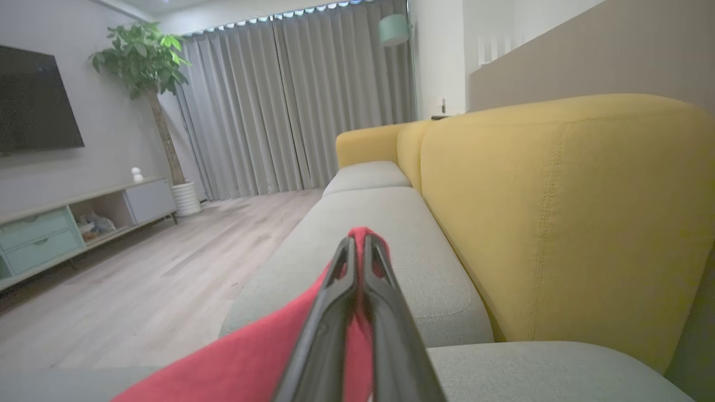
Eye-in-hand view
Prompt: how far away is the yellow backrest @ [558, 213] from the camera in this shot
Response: 40.0cm

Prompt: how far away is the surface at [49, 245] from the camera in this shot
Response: 164.3cm

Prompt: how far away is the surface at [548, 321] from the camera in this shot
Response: 45.3cm

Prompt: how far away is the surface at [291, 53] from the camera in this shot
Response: 321.2cm

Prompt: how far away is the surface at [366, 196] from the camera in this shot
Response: 130.2cm

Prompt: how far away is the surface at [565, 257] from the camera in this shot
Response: 41.2cm

